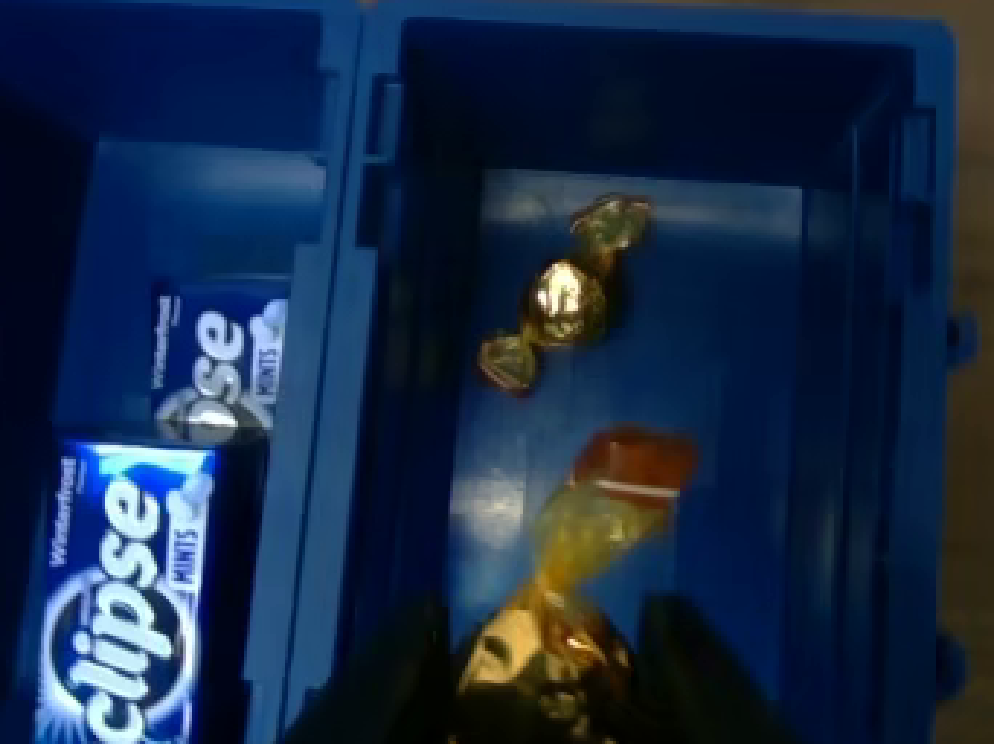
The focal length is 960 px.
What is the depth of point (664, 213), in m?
0.240
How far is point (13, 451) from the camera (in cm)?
22.2
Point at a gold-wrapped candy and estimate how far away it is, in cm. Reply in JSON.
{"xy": [568, 306], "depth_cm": 22.5}
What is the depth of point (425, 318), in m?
0.200
